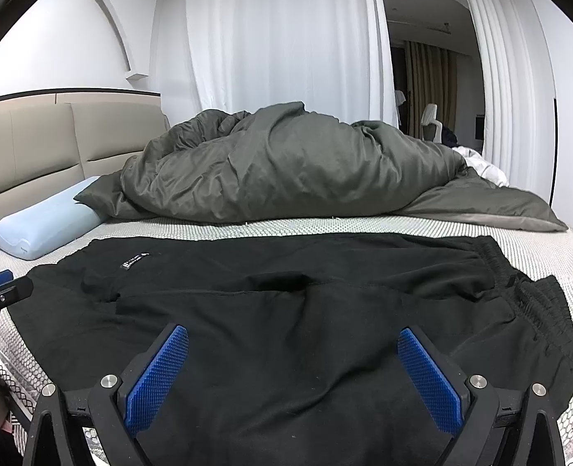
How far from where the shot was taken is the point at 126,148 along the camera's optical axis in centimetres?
142.1

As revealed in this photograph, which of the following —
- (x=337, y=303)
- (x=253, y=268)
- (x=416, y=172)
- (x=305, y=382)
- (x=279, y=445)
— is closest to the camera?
(x=279, y=445)

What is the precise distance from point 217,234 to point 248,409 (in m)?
0.488

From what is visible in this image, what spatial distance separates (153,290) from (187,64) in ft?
7.056

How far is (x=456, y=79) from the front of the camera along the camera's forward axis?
8.776ft

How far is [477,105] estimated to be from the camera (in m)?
2.516

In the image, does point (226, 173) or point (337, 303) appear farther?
point (226, 173)

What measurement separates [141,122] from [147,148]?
115.5 cm

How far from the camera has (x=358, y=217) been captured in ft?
2.086

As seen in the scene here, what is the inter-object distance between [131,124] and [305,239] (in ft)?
5.697

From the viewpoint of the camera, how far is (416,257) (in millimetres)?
349

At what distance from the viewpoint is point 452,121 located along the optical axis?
298.5 centimetres

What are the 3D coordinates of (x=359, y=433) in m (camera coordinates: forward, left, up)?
(0.117, -0.048, -0.127)

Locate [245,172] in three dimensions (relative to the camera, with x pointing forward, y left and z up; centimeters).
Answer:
(62.3, 10.3, 15.4)

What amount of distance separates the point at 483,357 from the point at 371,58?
6.258ft

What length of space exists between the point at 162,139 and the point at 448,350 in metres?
1.009

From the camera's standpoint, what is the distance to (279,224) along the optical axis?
60.9 centimetres

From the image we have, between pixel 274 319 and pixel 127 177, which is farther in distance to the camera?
pixel 127 177

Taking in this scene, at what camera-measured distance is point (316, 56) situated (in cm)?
152.9

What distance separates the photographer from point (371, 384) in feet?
0.497

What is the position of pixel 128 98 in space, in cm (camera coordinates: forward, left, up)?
(140.1, 116.8, 102.3)

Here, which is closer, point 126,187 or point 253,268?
point 253,268

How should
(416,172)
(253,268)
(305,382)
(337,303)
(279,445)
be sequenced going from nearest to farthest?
(279,445) → (305,382) → (337,303) → (253,268) → (416,172)
